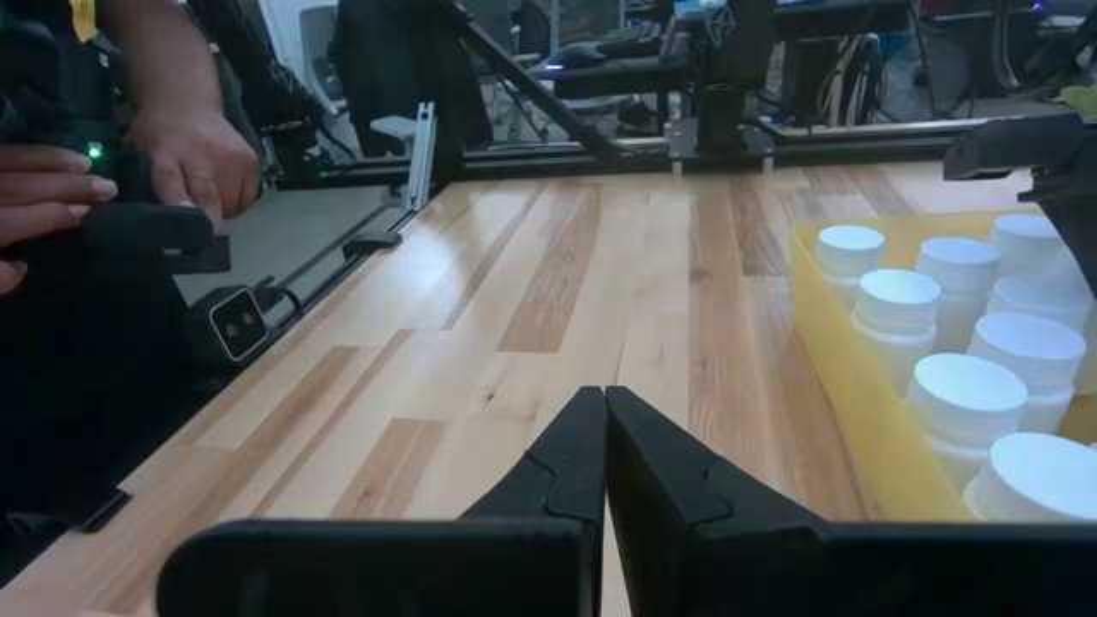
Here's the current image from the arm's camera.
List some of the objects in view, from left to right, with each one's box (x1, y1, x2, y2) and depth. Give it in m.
1. yellow plastic bin: [792, 213, 1097, 521], 0.232 m
2. white plastic bottle: [814, 225, 884, 310], 0.319 m
3. white plastic bottle: [852, 269, 941, 392], 0.265 m
4. white plastic bottle: [907, 353, 1028, 490], 0.201 m
5. white plastic bottle: [915, 237, 999, 353], 0.288 m
6. white plastic bottle: [963, 434, 1097, 523], 0.172 m
7. white plastic bottle: [968, 312, 1085, 434], 0.219 m

